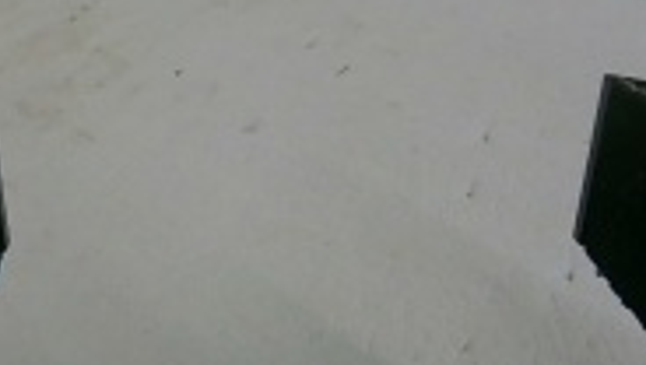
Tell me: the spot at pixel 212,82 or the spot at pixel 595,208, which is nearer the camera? spot at pixel 595,208
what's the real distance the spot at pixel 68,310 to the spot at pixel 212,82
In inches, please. 3.0
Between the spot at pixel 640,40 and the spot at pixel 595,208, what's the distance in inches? 4.6
